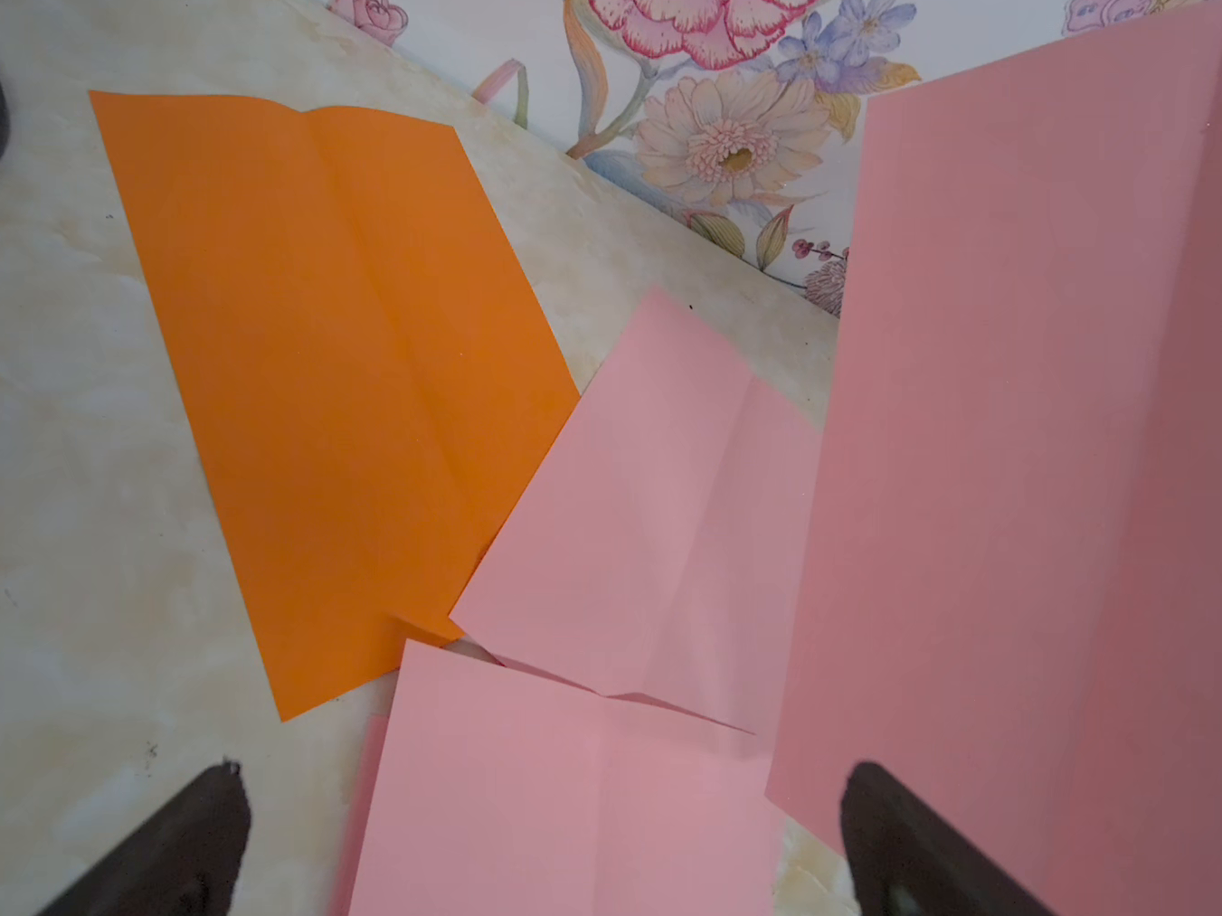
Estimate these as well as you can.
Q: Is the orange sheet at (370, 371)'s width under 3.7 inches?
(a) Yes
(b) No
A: b
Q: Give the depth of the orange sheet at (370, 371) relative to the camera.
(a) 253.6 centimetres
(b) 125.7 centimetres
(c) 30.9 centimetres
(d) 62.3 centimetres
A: c
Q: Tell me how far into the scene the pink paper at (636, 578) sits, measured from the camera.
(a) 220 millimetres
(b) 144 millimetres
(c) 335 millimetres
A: c
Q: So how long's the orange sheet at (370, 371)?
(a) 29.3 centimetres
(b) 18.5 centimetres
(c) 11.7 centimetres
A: a
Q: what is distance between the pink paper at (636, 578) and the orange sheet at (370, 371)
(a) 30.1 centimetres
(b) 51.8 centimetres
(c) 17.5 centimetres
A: c
